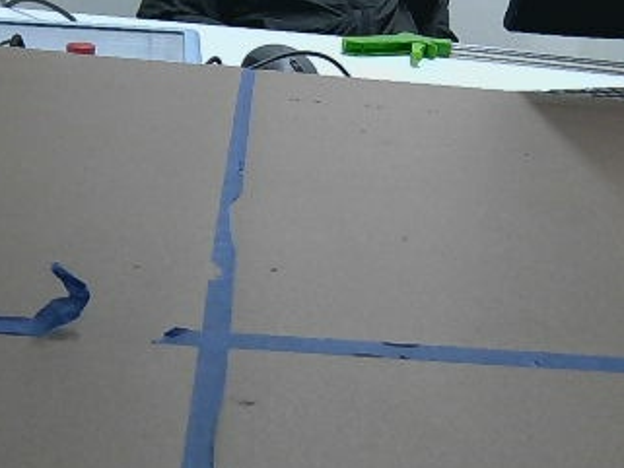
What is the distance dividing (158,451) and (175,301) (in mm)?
89

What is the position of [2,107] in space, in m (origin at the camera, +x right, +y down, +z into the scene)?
(-0.182, -0.074, 0.529)

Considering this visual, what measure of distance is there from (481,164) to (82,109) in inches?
9.49

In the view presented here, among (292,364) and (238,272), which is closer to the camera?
(292,364)

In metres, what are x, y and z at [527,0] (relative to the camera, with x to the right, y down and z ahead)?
(0.173, -0.187, 0.725)

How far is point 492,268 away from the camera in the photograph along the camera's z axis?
0.39m

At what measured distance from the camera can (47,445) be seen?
0.25 m

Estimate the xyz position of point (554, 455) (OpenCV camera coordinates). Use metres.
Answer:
(0.074, 0.067, 0.273)

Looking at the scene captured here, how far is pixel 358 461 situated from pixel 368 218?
0.19 meters

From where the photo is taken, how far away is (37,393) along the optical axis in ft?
0.90

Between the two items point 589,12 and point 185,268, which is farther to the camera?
point 589,12

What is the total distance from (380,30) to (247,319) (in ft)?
4.41

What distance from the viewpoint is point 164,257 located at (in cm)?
36.9

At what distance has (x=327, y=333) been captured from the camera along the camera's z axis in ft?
1.07

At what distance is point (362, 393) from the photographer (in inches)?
11.55

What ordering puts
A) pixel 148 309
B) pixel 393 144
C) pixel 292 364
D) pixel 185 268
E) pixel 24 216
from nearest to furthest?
pixel 292 364
pixel 148 309
pixel 185 268
pixel 24 216
pixel 393 144

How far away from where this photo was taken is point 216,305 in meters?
0.34

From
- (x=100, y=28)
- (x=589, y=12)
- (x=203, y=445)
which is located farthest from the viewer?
(x=100, y=28)

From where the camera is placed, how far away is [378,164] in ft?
1.66

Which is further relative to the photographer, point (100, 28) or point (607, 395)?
point (100, 28)

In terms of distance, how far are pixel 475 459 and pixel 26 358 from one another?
14.6cm

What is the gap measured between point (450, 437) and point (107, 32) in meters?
0.90

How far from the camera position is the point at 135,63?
0.66 metres
